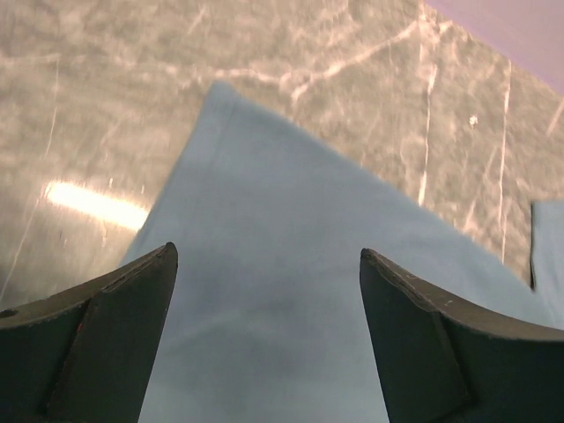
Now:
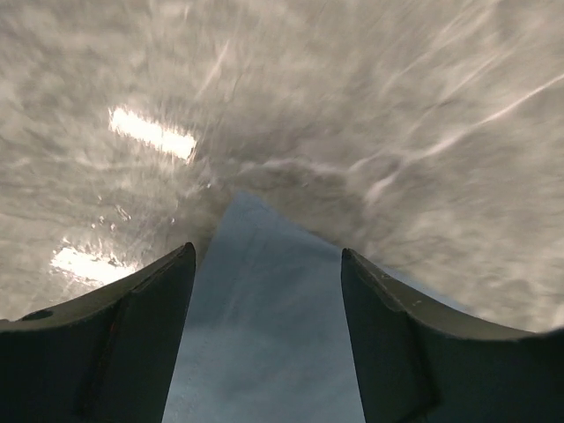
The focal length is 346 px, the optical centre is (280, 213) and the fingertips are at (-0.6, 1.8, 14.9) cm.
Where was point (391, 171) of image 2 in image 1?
[305, 82]
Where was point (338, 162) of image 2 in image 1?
[273, 75]
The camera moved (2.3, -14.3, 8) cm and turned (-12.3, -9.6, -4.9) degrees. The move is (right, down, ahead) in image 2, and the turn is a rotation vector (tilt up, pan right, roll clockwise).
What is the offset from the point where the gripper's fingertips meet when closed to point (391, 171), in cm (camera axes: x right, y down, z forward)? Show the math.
Match in image 1: (305, 82)
Lens distortion: small
Corrected for the turn = (305, 82) rotated by (12.3, 9.6, 4.9) degrees = (388, -12)
Disparity in y = -12 - 171 = -183 px
Pixels from centre = -12 - 213 = -225 px
Depth = (focal length × move down - pixels from centre × move ahead) / disparity = (346 × (-14.3) - (-225) × 8) / (-183) = (-4947.8 - (-1800)) / (-183) = -3147.8 / (-183) = 17.2 cm
Right of the camera = (x - centre x) × depth / focal length = (391 - 280) × 17.2 / 346 = 5.5 cm
Down from the camera = (y - centre y) × depth / focal length = (171 - 213) × 17.2 / 346 = -2.1 cm
Offset = (right, down, depth) - fingertips = (5.5, -2.1, 17.2) - (-0.6, 1.8, 14.9) = (6.1, -3.9, 2.3) cm
Between the fingers? no
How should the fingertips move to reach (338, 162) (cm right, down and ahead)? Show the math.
Match in image 1: (273, 75)
Lens distortion: small
Corrected for the turn = (273, 75) rotated by (12.3, 9.6, 4.9) degrees = (351, -21)
Disparity in y = -21 - 162 = -183 px
Pixels from centre = -21 - 213 = -234 px
Depth = (focal length × move down - pixels from centre × move ahead) / disparity = (346 × (-14.3) - (-234) × 8) / (-183) = (-4947.8 - (-1872)) / (-183) = -3075.8 / (-183) = 16.8 cm
Right of the camera = (x - centre x) × depth / focal length = (338 - 280) × 16.8 / 346 = 2.8 cm
Down from the camera = (y - centre y) × depth / focal length = (162 - 213) × 16.8 / 346 = -2.5 cm
Offset = (right, down, depth) - fingertips = (2.8, -2.5, 16.8) - (-0.6, 1.8, 14.9) = (3.4, -4.3, 1.9) cm
Between the fingers? no
